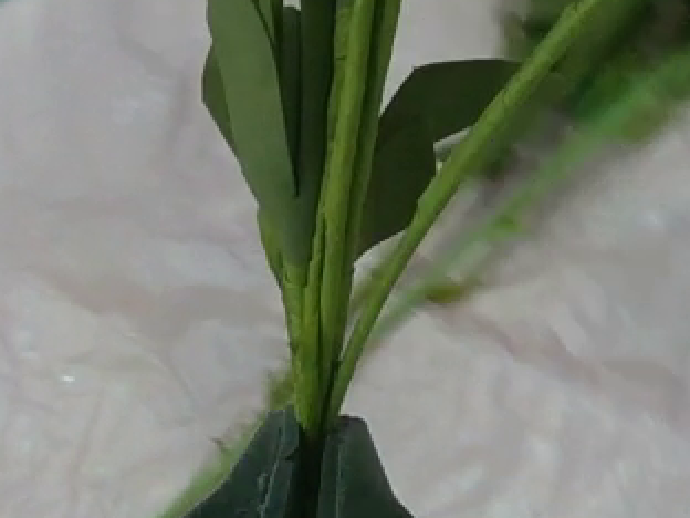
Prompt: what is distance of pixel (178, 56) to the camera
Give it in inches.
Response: Around 16.3 inches

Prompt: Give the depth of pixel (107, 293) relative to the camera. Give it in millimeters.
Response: Around 391 millimeters

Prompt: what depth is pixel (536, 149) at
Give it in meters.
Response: Around 0.333 meters

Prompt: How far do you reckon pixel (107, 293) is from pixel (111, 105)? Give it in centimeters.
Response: Around 8.4 centimeters

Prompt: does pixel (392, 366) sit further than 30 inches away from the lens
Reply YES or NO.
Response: NO

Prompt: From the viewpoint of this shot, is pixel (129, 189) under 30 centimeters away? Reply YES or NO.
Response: NO

